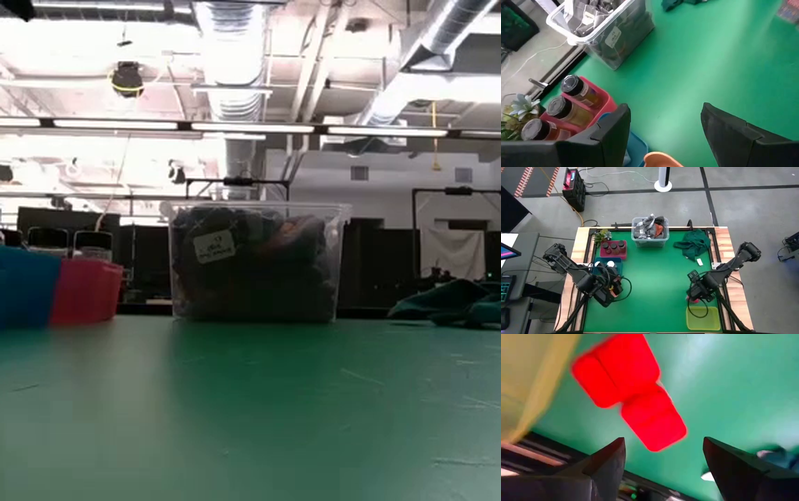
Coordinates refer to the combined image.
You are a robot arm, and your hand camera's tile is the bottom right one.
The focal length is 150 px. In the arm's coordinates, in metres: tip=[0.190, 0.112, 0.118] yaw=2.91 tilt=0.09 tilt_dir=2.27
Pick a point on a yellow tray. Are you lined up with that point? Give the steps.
Yellow tray: pixel (529, 380)
Spot straight below the gripper: (659, 421)
Gap right in the picture ≈ -0.162 m
Gap up in the picture ≈ 0.028 m
Picture right, in the arm's axes = (cos(yaw), sin(yaw)) = (cos(2.91), sin(2.91)) = (-0.973, 0.230)
Picture up, in the arm's axes = (-sin(yaw), cos(yaw)) = (-0.230, -0.973)
Move = gap right × picture right + gap up × picture up = -0.162 × (-0.973, 0.230) + 0.028 × (-0.230, -0.973) = (0.151, -0.065) m
Target = tip + move = (0.190, 0.112) + (0.151, -0.065) = (0.341, 0.047) m
Length of the move = √(0.151² + (-0.065)²) = 0.164 m
Lined up (within 0.02 m)? 0.164 ≥ 0.02, so no
